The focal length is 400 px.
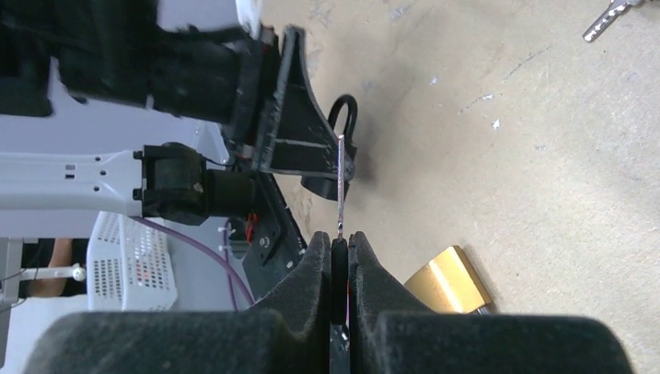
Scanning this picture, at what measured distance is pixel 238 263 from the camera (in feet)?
1.907

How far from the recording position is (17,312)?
4.431 feet

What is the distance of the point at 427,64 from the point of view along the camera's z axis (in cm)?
32.7

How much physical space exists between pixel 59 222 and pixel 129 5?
929 mm

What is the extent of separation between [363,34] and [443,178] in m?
0.182

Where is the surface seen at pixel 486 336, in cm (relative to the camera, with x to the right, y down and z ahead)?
(1.3, 1.2, 3.2)

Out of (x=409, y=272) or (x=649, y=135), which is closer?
(x=649, y=135)

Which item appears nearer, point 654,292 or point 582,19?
point 654,292

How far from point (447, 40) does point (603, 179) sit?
0.522 ft

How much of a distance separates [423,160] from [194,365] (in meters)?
0.305

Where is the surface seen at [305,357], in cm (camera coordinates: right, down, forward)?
(-0.3, 2.1, 4.9)

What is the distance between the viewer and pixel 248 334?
33 millimetres

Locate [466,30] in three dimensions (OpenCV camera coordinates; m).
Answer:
(0.103, -0.117, 0.299)

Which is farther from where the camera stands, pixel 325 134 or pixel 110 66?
pixel 325 134

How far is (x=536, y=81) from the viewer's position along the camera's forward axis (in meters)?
0.251

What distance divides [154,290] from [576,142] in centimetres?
73.8

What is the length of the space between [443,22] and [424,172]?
0.120 meters

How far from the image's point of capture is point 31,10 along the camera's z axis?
0.704 ft

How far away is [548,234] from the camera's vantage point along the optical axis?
236 mm

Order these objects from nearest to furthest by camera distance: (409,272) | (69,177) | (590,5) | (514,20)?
(590,5), (514,20), (409,272), (69,177)

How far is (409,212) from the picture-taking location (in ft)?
1.080

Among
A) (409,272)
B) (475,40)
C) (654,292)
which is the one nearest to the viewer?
(654,292)

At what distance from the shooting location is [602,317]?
8.18 inches
